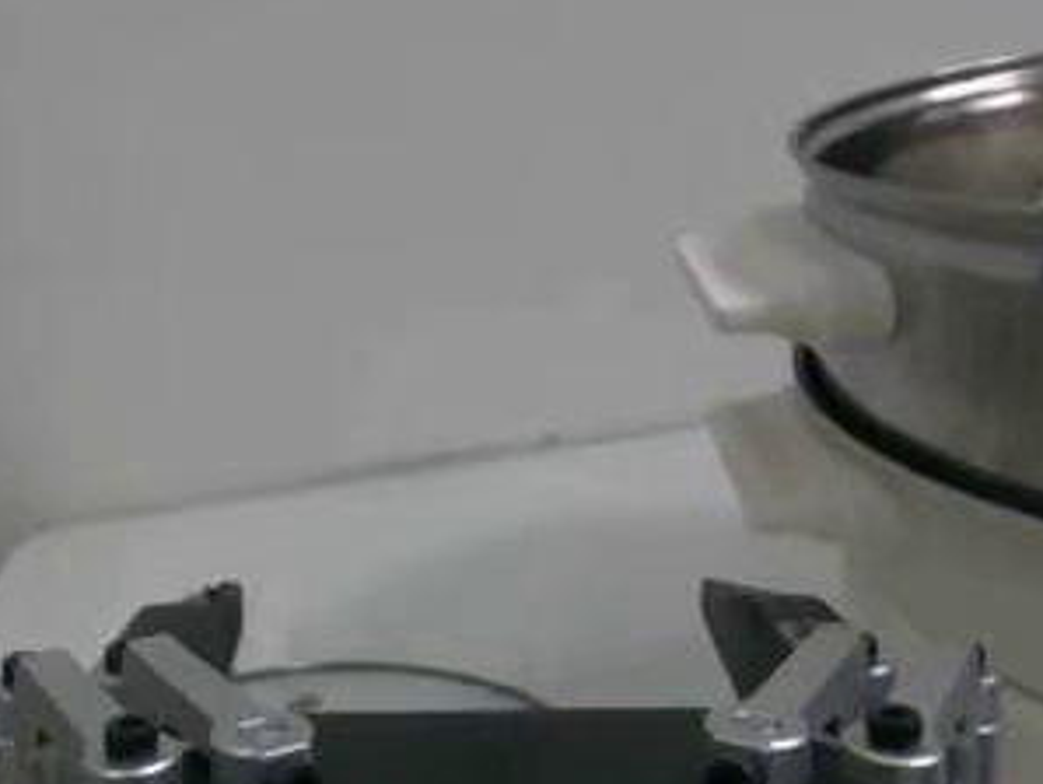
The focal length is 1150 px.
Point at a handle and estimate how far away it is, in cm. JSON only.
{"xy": [782, 285], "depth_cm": 30.2}
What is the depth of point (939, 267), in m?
0.272
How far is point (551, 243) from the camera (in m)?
0.670
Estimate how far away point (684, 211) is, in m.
0.668
